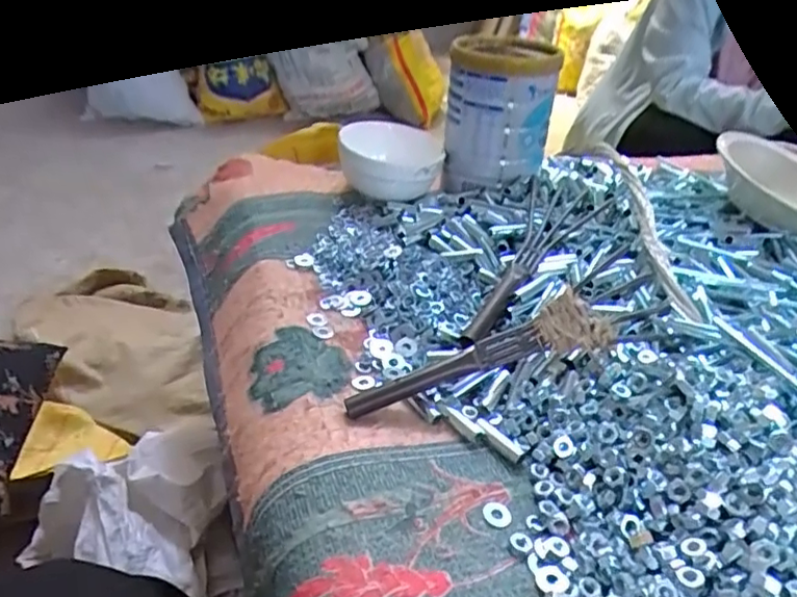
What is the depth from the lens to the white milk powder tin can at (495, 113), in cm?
77.1
